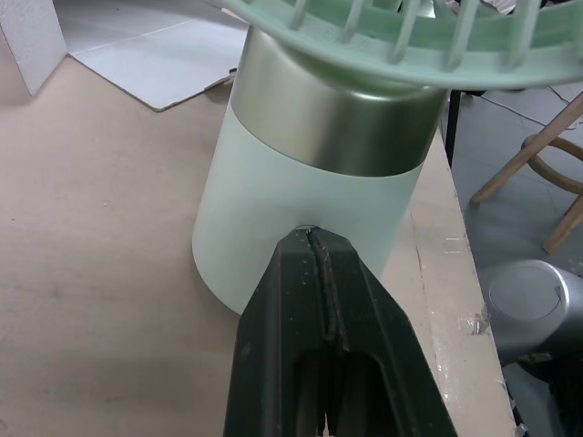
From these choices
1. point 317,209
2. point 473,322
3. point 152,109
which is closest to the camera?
point 317,209

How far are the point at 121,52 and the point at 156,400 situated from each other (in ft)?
0.771

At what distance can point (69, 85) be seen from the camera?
21.4 centimetres

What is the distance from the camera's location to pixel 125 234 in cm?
15.0

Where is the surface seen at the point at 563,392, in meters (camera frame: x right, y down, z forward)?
(0.213, 0.139, 0.283)

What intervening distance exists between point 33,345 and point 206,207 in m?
0.071

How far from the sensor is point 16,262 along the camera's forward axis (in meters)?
0.132

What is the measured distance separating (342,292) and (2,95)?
22.8 cm

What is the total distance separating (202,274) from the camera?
0.132m

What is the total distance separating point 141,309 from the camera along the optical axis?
0.425ft

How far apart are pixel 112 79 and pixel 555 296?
0.371 m

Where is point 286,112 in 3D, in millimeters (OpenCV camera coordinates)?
(-2, -26, 88)

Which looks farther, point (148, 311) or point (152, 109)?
point (152, 109)

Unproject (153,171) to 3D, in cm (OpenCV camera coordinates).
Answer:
(-7.0, -2.3, 17.9)

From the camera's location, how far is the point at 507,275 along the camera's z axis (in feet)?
1.100

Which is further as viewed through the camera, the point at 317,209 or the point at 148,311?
the point at 148,311

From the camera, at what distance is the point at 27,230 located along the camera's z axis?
5.57 inches

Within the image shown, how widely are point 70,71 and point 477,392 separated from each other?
0.279m

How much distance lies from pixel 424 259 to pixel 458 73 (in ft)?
0.430

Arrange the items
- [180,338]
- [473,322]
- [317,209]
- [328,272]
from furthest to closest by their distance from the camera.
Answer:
[473,322] → [180,338] → [317,209] → [328,272]

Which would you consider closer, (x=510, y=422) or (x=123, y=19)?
(x=510, y=422)

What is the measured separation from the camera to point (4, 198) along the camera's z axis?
0.149 metres

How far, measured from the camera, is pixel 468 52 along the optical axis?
6.3 centimetres
